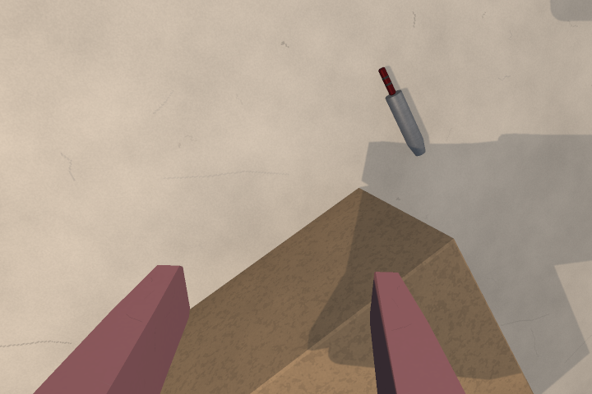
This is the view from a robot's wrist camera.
Prompt: In the gripper's own coordinates, how far up or down is the plug from its approach axis, in centimeters?
Response: up: 0.6

Prompt: Is the spot at pixel 43,175 sitting left or right of the fingertips?
Response: left

Prompt: How far across, left or right, is the plug from the jaws, in centimeters?
Response: right: 4.8

